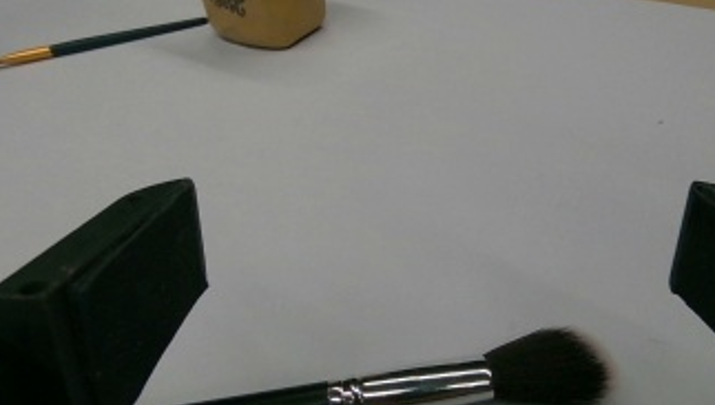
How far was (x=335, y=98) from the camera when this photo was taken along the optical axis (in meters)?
0.275

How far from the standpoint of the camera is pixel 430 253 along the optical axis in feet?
0.611

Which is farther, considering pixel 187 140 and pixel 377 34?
pixel 377 34

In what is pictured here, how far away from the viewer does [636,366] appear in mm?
146

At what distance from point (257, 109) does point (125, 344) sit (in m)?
0.217

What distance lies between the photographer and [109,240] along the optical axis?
68 mm

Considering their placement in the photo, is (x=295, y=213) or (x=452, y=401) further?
(x=295, y=213)

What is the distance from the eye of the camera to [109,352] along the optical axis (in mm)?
64

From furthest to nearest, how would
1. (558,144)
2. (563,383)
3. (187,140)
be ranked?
(187,140), (558,144), (563,383)

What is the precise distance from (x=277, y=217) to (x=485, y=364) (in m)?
0.108

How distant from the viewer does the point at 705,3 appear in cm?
37.3

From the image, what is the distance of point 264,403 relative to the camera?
13.9 centimetres

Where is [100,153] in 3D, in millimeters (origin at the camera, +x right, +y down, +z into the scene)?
(-132, -25, 254)

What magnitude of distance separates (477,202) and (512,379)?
3.42 inches

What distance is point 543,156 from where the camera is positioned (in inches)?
8.77

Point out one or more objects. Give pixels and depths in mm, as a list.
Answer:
- fat powder brush (412,390): 135 mm

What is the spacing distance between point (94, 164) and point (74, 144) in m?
0.027

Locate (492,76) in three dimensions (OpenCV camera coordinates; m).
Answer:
(0.082, -0.076, 0.280)
